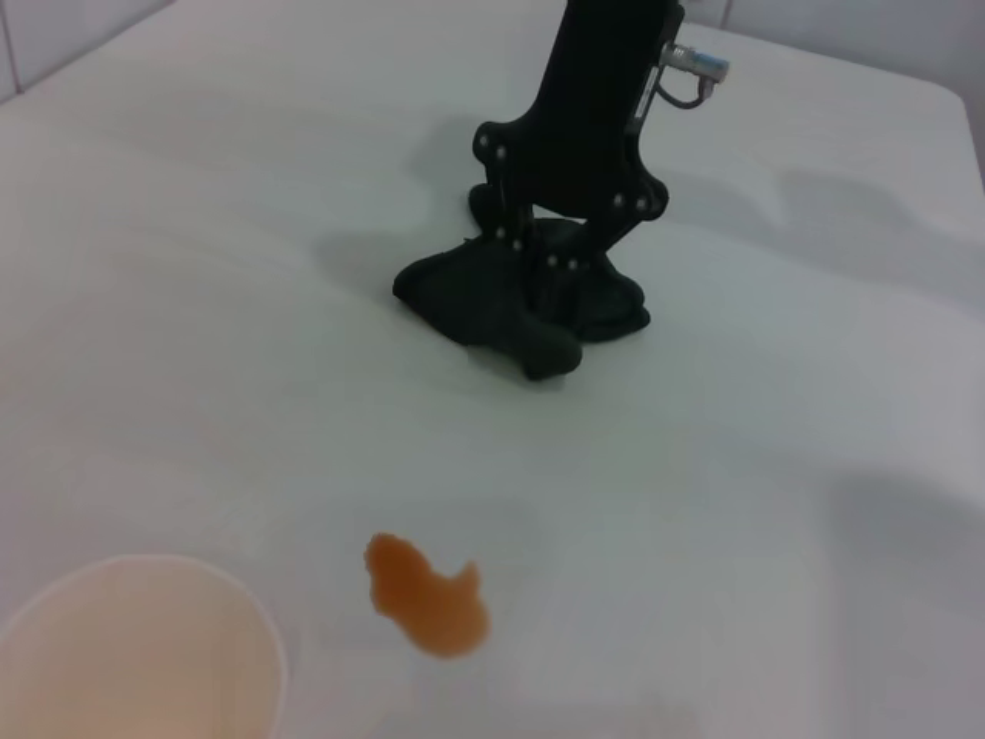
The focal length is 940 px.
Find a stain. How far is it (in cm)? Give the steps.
Pixel: (439, 611)
Endpoints: (373, 581), (489, 622)
Apparent span = sqrt((489 - 373)^2 + (622 - 581)^2) = 123 px
Actual span: about 4.5 cm
Depth = focal length * actual span / apparent span = 940 * 4.5 / 123 = 34.4 cm
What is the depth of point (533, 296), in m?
0.45
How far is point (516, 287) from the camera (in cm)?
44.8
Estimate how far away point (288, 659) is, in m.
0.32
